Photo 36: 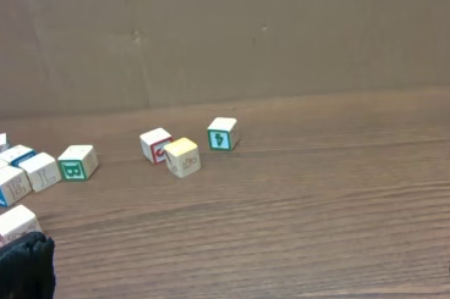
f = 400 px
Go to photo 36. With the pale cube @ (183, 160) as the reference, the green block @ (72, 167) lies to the left in the picture.
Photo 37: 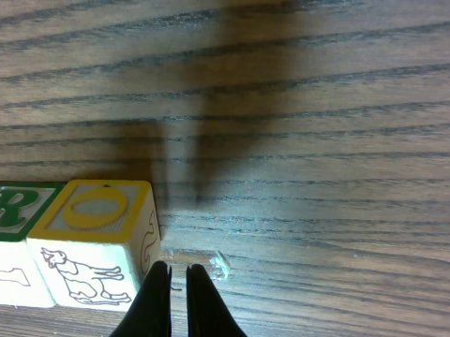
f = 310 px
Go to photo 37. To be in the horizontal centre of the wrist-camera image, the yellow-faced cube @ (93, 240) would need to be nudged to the right.
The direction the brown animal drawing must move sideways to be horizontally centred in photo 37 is right.
